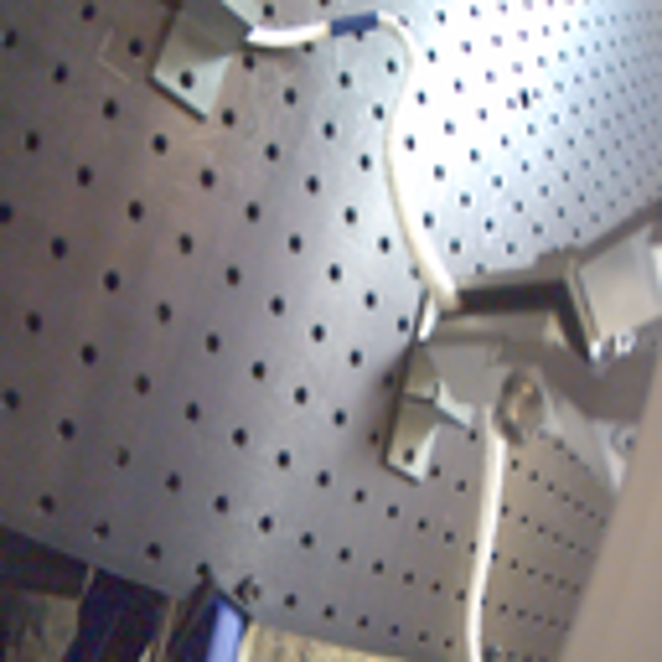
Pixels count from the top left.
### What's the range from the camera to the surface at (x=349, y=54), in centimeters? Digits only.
27.7

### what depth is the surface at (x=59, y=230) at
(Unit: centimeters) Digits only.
20.0

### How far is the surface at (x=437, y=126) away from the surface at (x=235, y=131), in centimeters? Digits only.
13.0

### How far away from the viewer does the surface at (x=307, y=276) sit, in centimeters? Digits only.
26.5

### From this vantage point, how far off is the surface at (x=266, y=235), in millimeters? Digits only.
252

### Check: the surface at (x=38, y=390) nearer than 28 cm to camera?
Yes.

